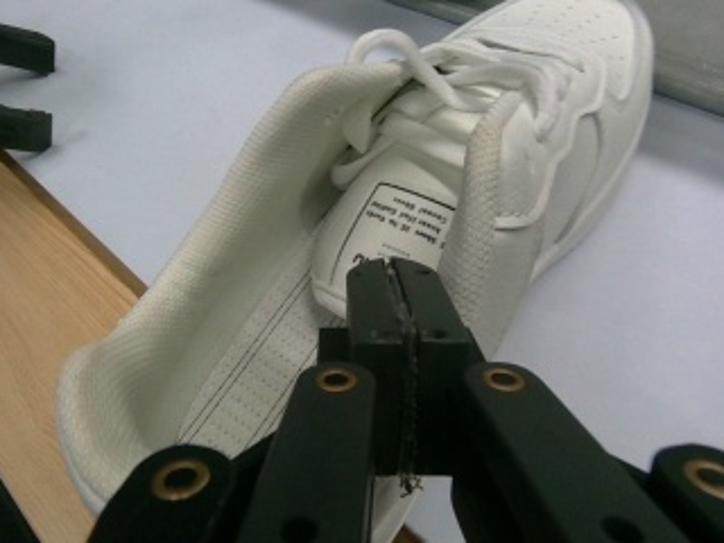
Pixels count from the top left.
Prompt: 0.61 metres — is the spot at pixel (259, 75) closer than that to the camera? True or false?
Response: True.

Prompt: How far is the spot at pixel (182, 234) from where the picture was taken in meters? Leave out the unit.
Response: 0.235

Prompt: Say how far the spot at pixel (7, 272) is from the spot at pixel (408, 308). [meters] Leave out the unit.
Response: 0.256

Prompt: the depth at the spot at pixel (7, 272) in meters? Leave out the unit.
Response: 0.254

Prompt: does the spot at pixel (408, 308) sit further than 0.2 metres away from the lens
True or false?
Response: False.

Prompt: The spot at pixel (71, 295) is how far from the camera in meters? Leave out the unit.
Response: 0.242

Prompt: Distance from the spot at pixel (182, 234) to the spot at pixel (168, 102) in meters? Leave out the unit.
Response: 0.105

